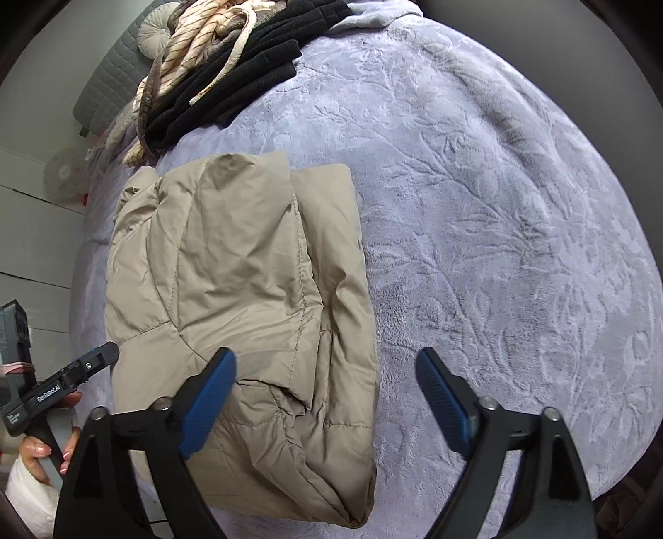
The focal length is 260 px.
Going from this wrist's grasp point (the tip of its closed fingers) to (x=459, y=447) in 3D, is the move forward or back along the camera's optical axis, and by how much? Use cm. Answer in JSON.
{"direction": "back", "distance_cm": 6.9}

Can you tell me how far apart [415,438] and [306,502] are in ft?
0.31

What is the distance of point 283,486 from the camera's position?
0.296 feet

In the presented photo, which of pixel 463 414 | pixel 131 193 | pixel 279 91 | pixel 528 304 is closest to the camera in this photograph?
pixel 463 414

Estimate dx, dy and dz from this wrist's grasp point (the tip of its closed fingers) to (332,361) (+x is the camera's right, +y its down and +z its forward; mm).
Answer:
(2, 5, 7)

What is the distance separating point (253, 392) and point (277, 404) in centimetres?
1.3

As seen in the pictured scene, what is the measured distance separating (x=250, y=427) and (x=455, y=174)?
21.8 centimetres

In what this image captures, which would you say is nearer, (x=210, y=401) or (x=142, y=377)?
(x=210, y=401)

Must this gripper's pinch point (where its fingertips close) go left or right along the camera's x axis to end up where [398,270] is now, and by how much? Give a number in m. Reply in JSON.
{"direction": "right", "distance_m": 0.052}

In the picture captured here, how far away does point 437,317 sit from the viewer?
0.17 metres

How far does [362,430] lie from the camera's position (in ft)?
0.37

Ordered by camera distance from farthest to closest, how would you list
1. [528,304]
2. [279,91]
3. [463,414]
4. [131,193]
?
1. [279,91]
2. [131,193]
3. [528,304]
4. [463,414]

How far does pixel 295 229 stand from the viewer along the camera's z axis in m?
0.15

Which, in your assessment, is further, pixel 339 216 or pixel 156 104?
pixel 156 104

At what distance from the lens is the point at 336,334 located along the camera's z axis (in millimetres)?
144

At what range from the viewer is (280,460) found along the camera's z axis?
9.6 centimetres

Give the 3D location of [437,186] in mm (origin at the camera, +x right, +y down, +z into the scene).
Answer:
(88, -79, 181)

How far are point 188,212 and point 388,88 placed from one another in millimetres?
234

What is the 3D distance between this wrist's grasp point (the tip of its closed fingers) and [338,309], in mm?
29

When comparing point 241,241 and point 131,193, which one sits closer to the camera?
point 241,241

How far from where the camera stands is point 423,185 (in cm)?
18.6

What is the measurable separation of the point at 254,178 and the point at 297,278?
6.5 centimetres

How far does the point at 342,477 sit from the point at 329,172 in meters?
0.19

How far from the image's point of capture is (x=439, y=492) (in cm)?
12.5

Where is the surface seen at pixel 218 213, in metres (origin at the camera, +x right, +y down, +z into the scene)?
(-0.064, -0.042, 0.137)

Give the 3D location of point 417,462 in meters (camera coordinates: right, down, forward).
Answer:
(0.064, 0.124, 0.141)

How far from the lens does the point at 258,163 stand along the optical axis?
0.14 m
